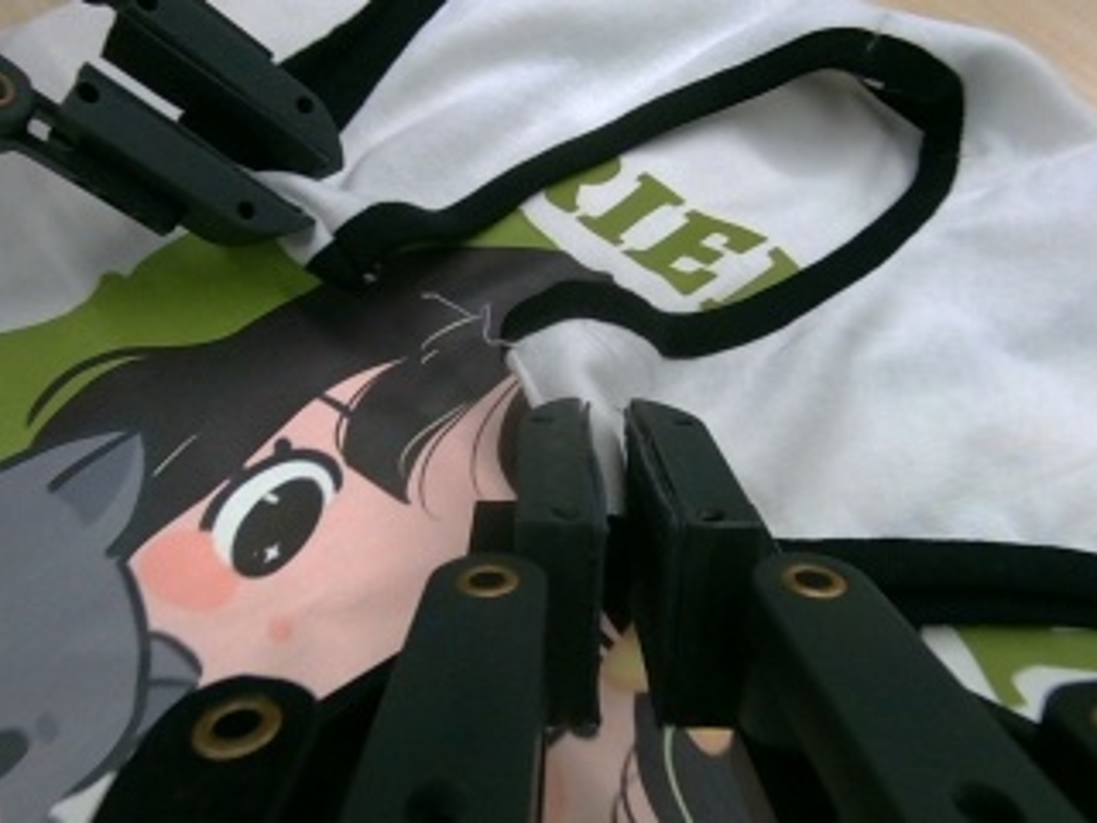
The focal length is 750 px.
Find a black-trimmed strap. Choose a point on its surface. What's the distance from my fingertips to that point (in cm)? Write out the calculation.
Where the fingertips would meet: at (592, 455), depth ≈ 11.2 cm
Black-trimmed strap: at (954, 581), depth ≈ 10.3 cm
Forward = object depth - fingertip depth = 10.3 - 11.2 = -0.9 cm
Right of the fingertips ≈ 5.0 cm
Down from the fingertips ≈ 1.7 cm
Total distance = sqrt(forward^2 + right^2 + down^2) = sqrt((-0.9)^2 + 5.0^2 + 1.7^2) = 5.4 cm
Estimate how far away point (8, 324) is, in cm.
14.0
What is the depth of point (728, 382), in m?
0.131
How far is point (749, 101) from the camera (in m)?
0.183
